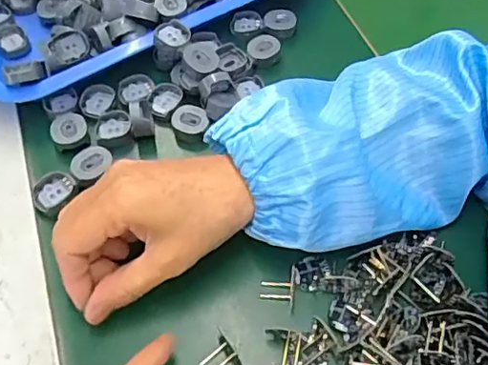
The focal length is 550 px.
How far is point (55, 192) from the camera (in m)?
0.373
